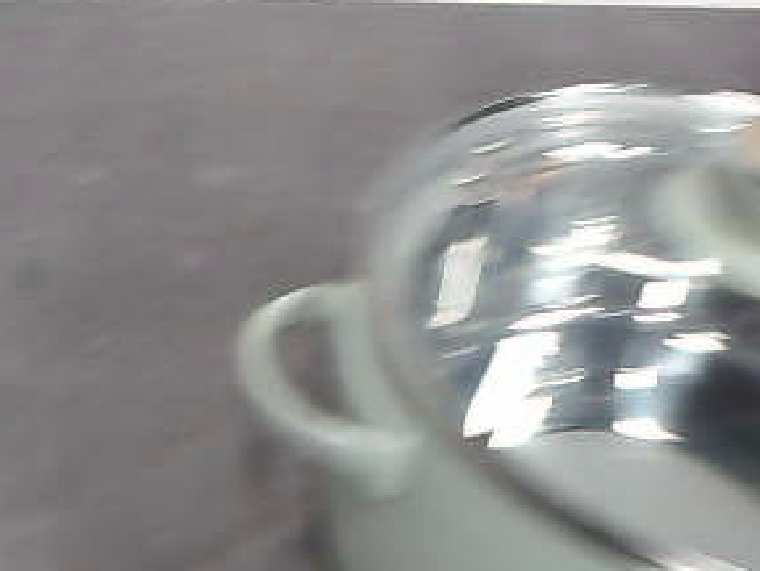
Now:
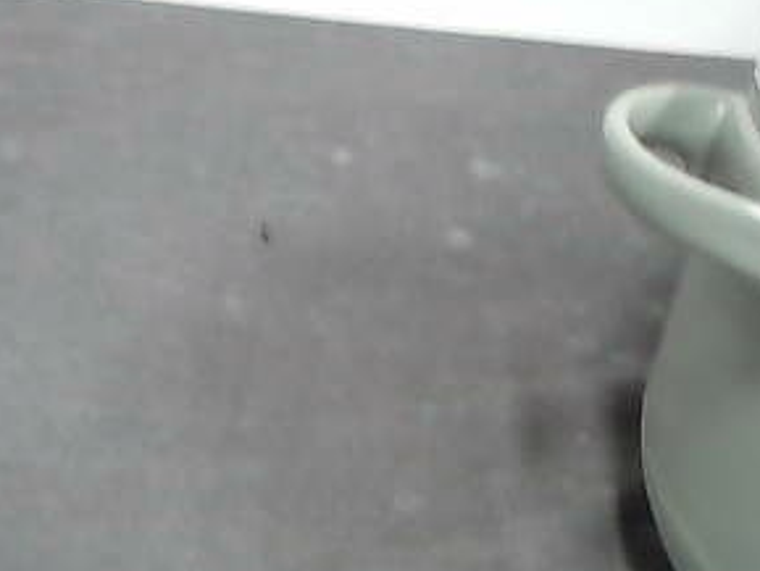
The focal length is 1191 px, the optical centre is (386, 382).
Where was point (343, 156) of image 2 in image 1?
[90, 176]
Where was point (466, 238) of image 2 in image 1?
[203, 258]
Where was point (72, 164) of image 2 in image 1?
out of view
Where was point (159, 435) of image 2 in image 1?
out of view
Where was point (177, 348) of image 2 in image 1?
out of view
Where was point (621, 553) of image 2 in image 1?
[319, 557]
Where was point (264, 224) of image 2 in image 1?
[28, 268]
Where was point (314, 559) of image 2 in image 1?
out of view
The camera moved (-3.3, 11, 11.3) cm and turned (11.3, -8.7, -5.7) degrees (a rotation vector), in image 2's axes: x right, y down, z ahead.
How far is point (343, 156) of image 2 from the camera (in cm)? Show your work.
Match in image 1: (90, 176)
Lens distortion: small
Corrected for the turn = (90, 176) rotated by (-11.3, 8.7, 5.7) degrees = (289, 397)
Disparity in y = 397 - 156 = 241 px
Pixels from centre = 397 - 382 = 15 px
Depth = (focal length * move down - pixels from centre * move ahead) / disparity = (1191 * 11 - 15 * 11.3) / 241 = (13101 - 169.5) / 241 = 12931.5 / 241 = 53.7 cm
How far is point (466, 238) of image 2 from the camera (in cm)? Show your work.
Match in image 1: (203, 258)
Lens distortion: small
Corrected for the turn = (203, 258) rotated by (-11.3, 8.7, 5.7) degrees = (387, 485)
Disparity in y = 485 - 238 = 247 px
Pixels from centre = 485 - 382 = 103 px
Depth = (focal length * move down - pixels from centre * move ahead) / disparity = (1191 * 11 - 103 * 11.3) / 247 = (13101 - 1163.9) / 247 = 11937.1 / 247 = 48.3 cm
